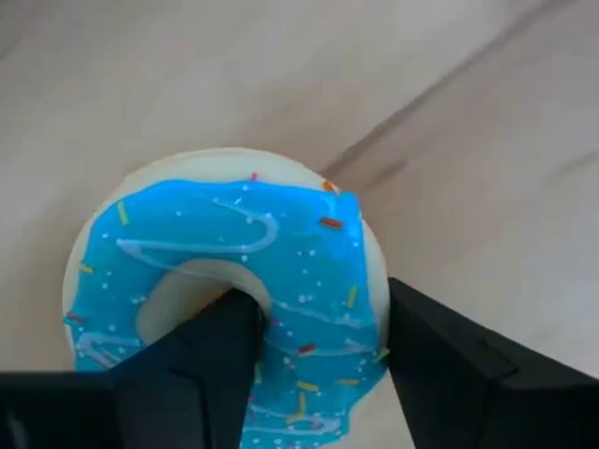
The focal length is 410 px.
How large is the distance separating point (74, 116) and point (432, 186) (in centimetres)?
11.1

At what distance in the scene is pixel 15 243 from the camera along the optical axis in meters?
0.129

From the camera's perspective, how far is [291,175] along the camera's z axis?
8.5 centimetres

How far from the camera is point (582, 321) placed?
0.138m

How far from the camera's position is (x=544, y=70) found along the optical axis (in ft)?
0.386

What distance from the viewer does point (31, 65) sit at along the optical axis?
0.115 meters

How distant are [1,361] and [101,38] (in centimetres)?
11.7

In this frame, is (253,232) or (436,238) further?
(436,238)

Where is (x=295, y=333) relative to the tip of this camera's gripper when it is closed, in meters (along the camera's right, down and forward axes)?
(-0.007, 0.003, -0.024)

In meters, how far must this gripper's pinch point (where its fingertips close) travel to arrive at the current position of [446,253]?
0.047

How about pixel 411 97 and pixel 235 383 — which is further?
pixel 411 97

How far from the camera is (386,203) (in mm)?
127

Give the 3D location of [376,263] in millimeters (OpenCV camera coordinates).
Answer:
(16, 8, 87)

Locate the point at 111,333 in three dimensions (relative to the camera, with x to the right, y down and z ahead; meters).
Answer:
(-0.041, 0.024, 0.087)

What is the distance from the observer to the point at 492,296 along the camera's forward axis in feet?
0.443

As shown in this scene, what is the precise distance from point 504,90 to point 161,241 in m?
0.104

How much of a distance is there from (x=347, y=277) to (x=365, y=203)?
4.8 cm

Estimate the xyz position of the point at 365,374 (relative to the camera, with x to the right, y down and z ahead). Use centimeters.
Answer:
(1.4, 3.3, 8.9)

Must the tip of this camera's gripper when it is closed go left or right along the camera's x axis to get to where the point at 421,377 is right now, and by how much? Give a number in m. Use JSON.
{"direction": "right", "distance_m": 0.018}

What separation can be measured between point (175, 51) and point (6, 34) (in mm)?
49

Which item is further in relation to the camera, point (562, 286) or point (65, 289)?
point (562, 286)

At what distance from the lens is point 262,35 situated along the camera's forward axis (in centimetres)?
11.4

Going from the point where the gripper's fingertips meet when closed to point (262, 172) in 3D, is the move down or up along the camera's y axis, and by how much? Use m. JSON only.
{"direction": "up", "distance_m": 0.031}

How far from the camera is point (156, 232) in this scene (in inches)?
3.18
